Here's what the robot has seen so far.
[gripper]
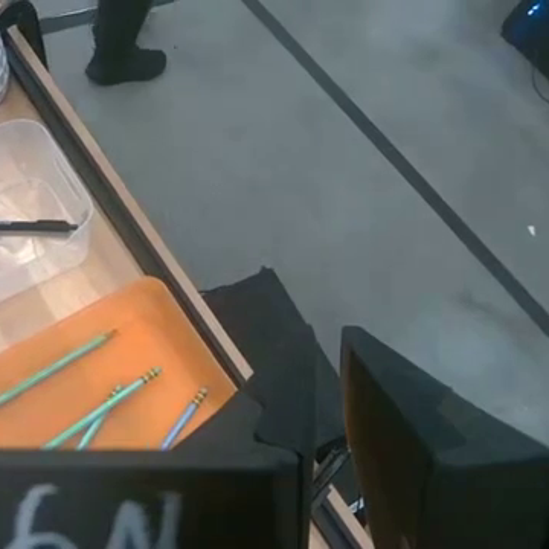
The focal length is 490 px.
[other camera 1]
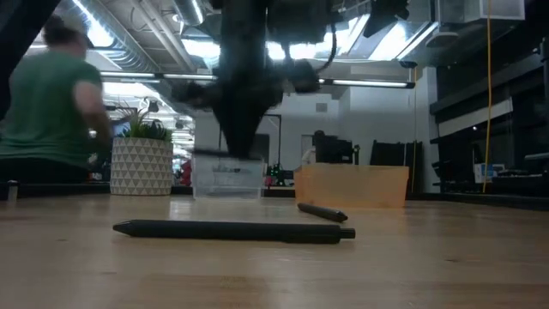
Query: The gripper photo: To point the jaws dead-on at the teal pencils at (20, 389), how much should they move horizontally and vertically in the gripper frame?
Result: 0.236 m left; 0.200 m down
